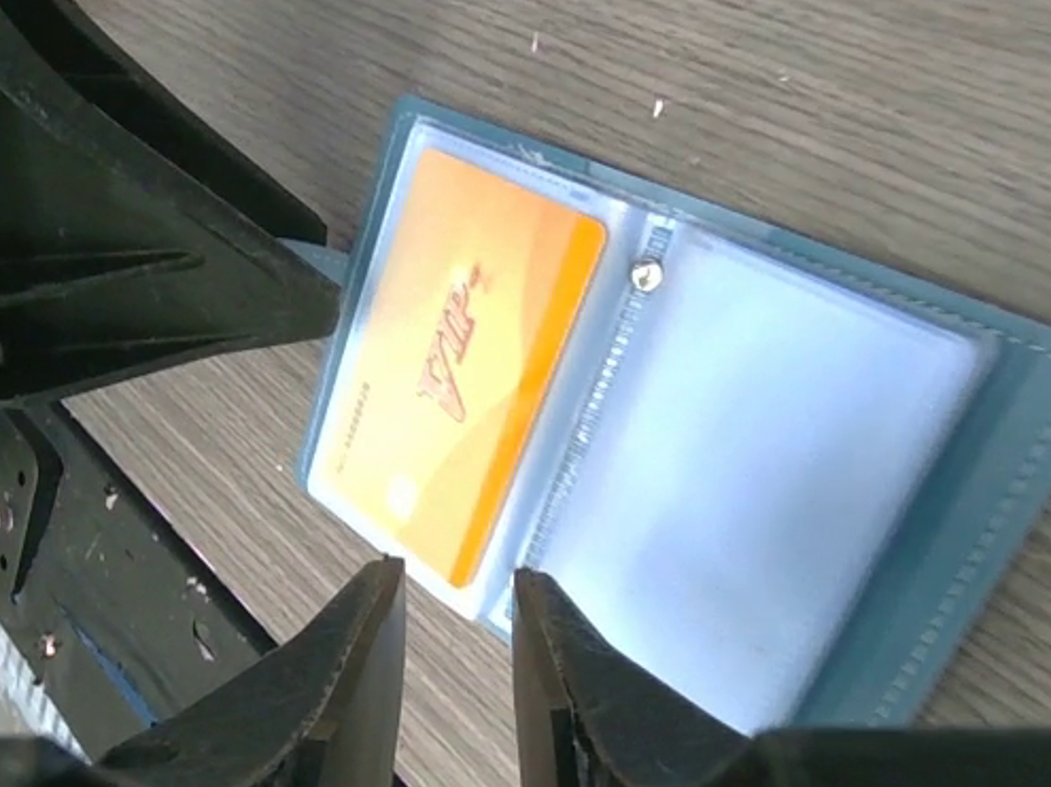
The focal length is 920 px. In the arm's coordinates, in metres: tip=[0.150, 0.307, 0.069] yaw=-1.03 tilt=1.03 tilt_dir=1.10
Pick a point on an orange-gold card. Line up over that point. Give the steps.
Orange-gold card: at (466, 321)
Where the gripper would land: (586, 561)
Offset right in the image ≈ -0.033 m
Offset up in the image ≈ 0.049 m
Image right, in the arm's axes = (cos(yaw), sin(yaw)) = (cos(-1.03), sin(-1.03)) = (0.515, -0.857)
Image up, in the arm's axes = (-sin(yaw), cos(yaw)) = (0.857, 0.515)
Move = offset right · image right + offset up · image up = -0.033 · (0.515, -0.857) + 0.049 · (0.857, 0.515) = (0.025, 0.054) m
Target = tip + move = (0.150, 0.307) + (0.025, 0.054) = (0.175, 0.361) m
Distance to move = √(0.025² + 0.054²) = 0.060 m
Lined up to begin with (within 0.02 m)? 0.060 ≥ 0.02, so no
